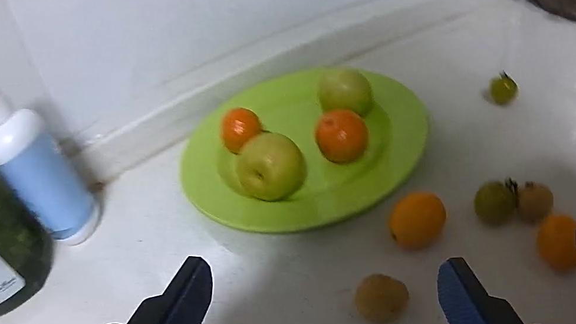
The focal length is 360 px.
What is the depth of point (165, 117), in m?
0.355
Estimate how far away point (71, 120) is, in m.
0.307
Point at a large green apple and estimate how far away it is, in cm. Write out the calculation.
Pixel: (270, 163)
Opposite edges: (241, 186), (298, 148)
Apparent size = sqrt((298 - 241)^2 + (186 - 148)^2) = 69 px
Actual size: about 4.9 cm
Distance = focal length * actual size / apparent size = 360 * 4.9 / 69 = 25.6 cm
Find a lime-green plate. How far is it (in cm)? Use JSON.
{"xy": [335, 193], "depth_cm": 25.7}
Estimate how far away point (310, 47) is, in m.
0.406
